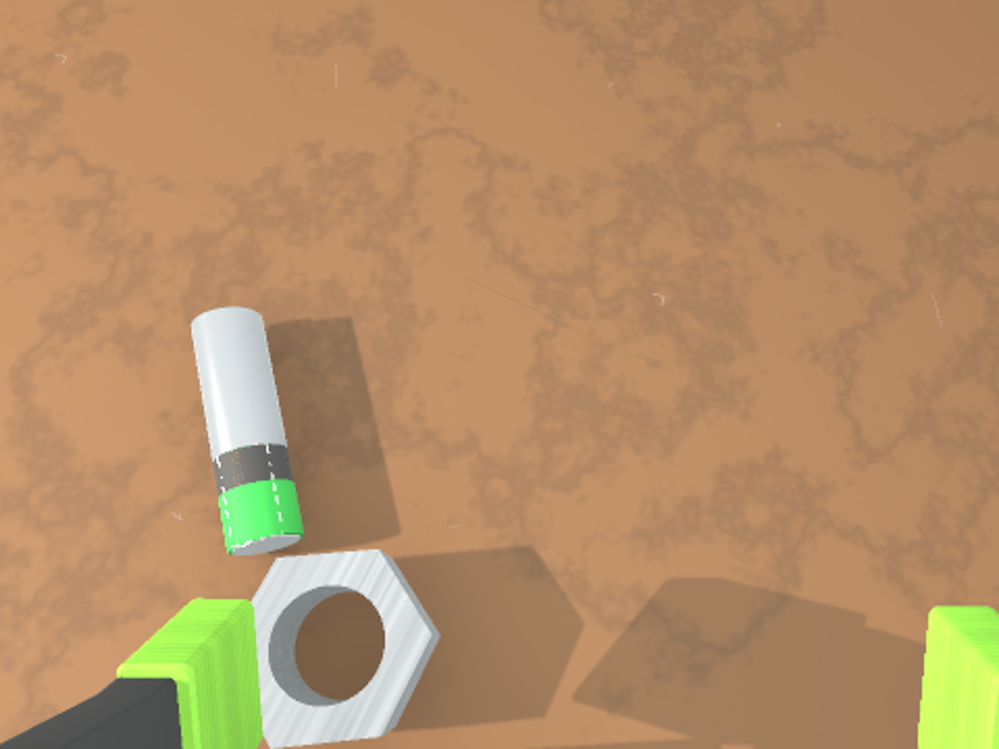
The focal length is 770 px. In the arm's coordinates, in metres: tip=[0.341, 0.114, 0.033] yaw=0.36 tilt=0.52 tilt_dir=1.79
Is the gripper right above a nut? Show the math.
Nut: pixel (284, 623)
Where the gripper would land: (570, 667)
Gap right in the image ≈ -0.054 m
Gap up in the image ≈ 0.007 m
Image right, in the arm's axes = (cos(yaw), sin(yaw)) = (cos(0.36), sin(0.36)) = (0.936, 0.352)
Image up, in the arm's axes = (-sin(yaw), cos(yaw)) = (-0.352, 0.936)
Move = gap right * image right + gap up * image up = -0.054 * (0.936, 0.352) + 0.007 * (-0.352, 0.936) = (-0.053, -0.012) m
Target = tip + move = (0.341, 0.114) + (-0.053, -0.012) = (0.288, 0.102) m
Length of the move = sqrt((-0.053)^2 + (-0.012)^2) = 0.054 m
Lined up (within 0.02 m)? 0.054 >= 0.02, so no
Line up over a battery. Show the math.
Battery: pixel (246, 431)
Where the gripper would land: (570, 667)
Gap right in the image ≈ -0.066 m
Gap up in the image ≈ 0.043 m
Image right, in the arm's axes = (cos(yaw), sin(yaw)) = (cos(0.36), sin(0.36)) = (0.936, 0.352)
Image up, in the arm's axes = (-sin(yaw), cos(yaw)) = (-0.352, 0.936)
Move = gap right * image right + gap up * image up = -0.066 * (0.936, 0.352) + 0.043 * (-0.352, 0.936) = (-0.077, 0.017) m
Target = tip + move = (0.341, 0.114) + (-0.077, 0.017) = (0.264, 0.131) m
Length of the move = sqrt((-0.077)^2 + 0.017^2) = 0.079 m
Lined up before the move (within 0.02 m)? 0.079 >= 0.02, so no
